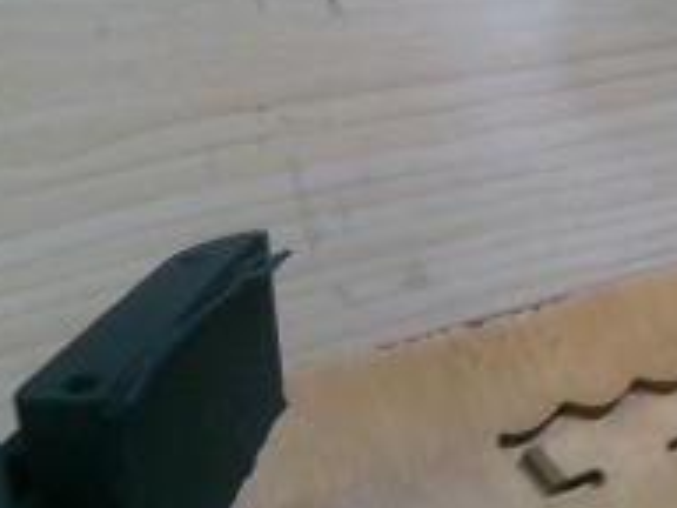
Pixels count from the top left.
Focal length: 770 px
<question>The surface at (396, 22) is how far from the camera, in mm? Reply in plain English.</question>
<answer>In this image, the depth of the surface at (396, 22) is roughly 224 mm.</answer>
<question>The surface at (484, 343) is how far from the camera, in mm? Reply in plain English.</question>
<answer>In this image, the depth of the surface at (484, 343) is roughly 154 mm.</answer>
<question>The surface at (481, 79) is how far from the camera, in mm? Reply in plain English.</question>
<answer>In this image, the depth of the surface at (481, 79) is roughly 211 mm.</answer>
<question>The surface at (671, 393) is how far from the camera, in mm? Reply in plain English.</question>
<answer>In this image, the depth of the surface at (671, 393) is roughly 147 mm.</answer>
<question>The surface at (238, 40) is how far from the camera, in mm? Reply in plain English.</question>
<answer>In this image, the depth of the surface at (238, 40) is roughly 219 mm.</answer>
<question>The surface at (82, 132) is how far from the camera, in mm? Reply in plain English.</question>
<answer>In this image, the depth of the surface at (82, 132) is roughly 200 mm.</answer>
